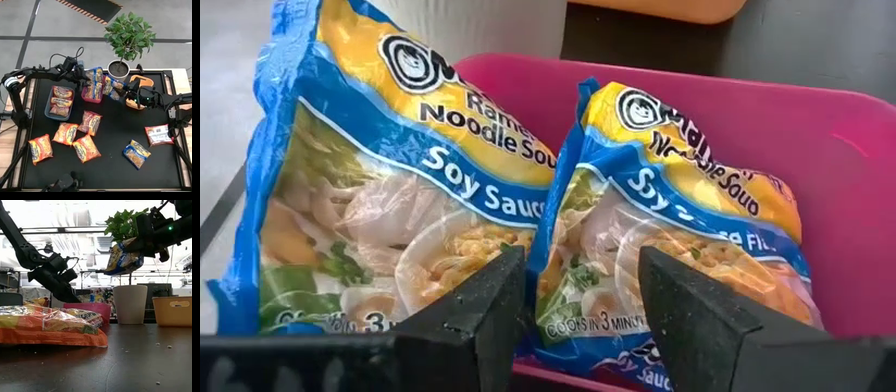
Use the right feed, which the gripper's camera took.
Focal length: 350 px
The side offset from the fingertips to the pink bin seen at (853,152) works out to 117 millimetres right.
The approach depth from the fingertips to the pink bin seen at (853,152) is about 49 millimetres.
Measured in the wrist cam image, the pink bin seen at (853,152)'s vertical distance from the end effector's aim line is 23 millimetres up.
